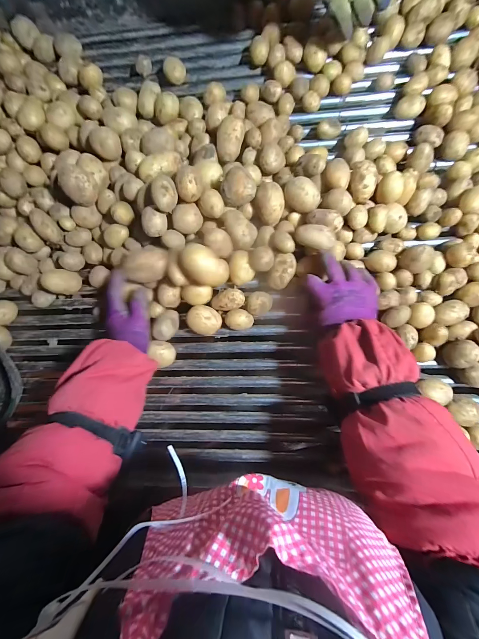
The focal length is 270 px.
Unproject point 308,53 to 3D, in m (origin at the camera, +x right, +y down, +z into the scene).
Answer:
(0.134, -0.519, 0.522)

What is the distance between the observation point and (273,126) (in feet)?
1.59

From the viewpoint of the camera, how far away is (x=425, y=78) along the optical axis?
1.620ft

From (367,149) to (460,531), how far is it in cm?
56.2

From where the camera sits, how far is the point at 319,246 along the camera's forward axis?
429mm

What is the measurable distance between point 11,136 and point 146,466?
626 mm

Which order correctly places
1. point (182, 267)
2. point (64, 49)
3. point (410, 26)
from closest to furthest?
point (182, 267) → point (410, 26) → point (64, 49)

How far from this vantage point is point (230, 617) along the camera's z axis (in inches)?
5.70

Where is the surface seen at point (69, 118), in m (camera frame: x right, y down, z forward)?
(-0.328, -0.387, 0.515)

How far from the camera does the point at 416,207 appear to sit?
467mm

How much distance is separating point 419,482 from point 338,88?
0.66 metres

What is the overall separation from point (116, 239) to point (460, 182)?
61.1 centimetres

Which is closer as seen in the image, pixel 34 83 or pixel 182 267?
pixel 182 267

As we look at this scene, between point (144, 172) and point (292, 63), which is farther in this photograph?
point (292, 63)

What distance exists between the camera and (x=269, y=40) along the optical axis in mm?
538

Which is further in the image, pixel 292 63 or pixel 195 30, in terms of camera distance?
pixel 195 30

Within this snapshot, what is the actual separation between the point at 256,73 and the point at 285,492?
74.9 cm

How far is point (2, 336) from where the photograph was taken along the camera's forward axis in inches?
19.68

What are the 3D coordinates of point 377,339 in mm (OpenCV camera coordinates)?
(175, 26, 339)

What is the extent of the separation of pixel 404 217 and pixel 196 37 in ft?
1.95

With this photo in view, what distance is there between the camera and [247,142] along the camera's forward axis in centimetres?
48.9

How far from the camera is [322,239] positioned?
42.1 cm

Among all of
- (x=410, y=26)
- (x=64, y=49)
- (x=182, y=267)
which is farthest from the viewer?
(x=64, y=49)
